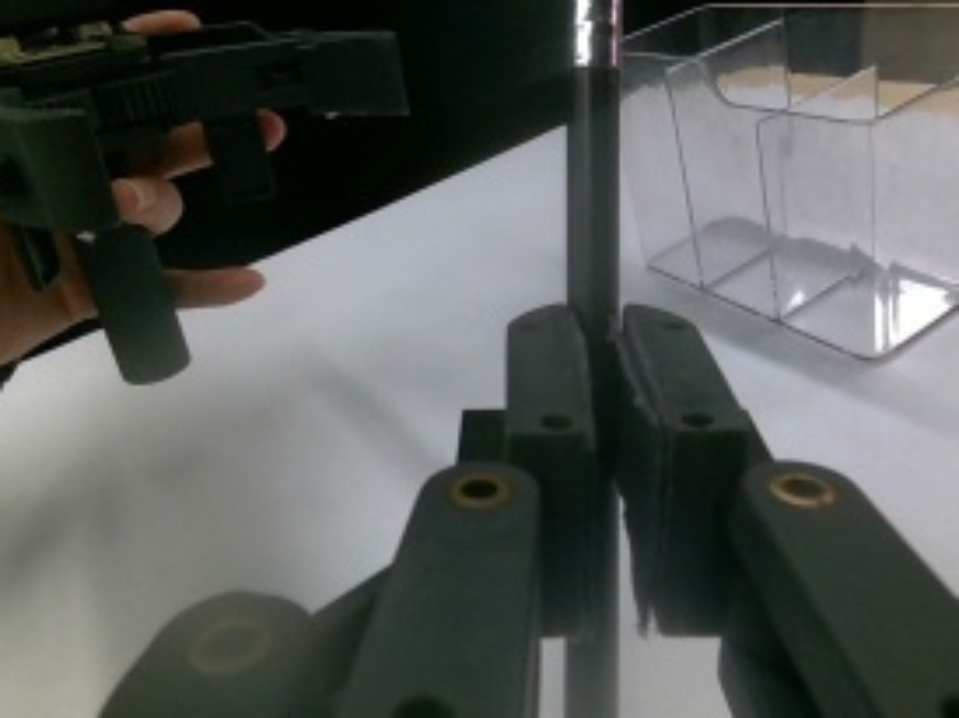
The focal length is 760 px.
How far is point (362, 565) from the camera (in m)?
0.234
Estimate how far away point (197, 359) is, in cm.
38.7
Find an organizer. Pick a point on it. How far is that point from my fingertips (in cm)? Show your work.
Where the fingertips would meet: at (587, 369), depth ≈ 11.2 cm
Organizer: at (810, 152), depth ≈ 22.8 cm
Ahead = object depth − fingertip depth = 22.8 − 11.2 = 11.6 cm
Right of the fingertips ≈ 7.6 cm
Down from the fingertips ≈ -5.8 cm
Total distance = √(ahead² + right² + down²) = √(11.6² + 7.6² + (-5.8)²) = 15.0 cm
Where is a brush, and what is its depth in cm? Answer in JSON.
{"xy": [593, 131], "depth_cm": 8.7}
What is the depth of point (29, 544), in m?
0.290
